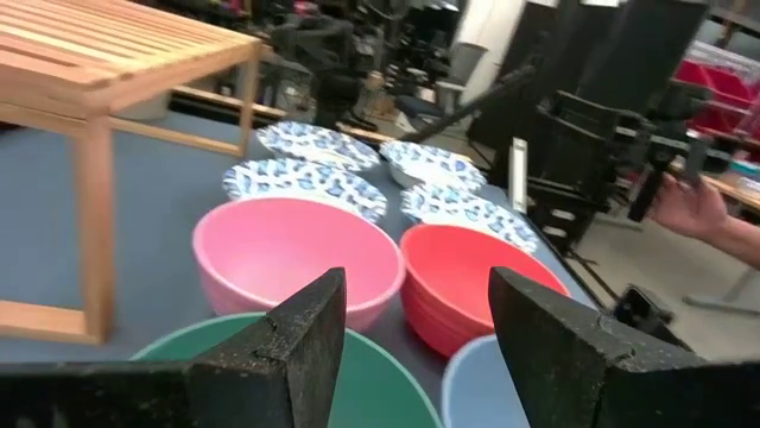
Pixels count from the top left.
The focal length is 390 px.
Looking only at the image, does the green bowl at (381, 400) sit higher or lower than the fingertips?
lower
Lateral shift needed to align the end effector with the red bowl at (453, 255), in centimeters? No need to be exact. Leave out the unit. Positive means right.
+6
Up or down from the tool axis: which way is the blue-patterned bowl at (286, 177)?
down
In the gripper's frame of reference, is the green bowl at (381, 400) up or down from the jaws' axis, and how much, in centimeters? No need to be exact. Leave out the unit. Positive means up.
-11
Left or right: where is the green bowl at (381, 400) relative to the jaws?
left
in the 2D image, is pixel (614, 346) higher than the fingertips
no
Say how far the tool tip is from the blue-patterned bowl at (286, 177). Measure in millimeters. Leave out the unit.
413
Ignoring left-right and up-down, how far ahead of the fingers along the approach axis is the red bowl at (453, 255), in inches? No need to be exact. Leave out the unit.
10
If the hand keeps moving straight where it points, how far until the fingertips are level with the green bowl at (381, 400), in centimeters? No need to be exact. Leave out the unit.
7
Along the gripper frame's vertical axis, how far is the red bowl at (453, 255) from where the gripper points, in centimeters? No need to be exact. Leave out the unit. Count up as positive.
-11
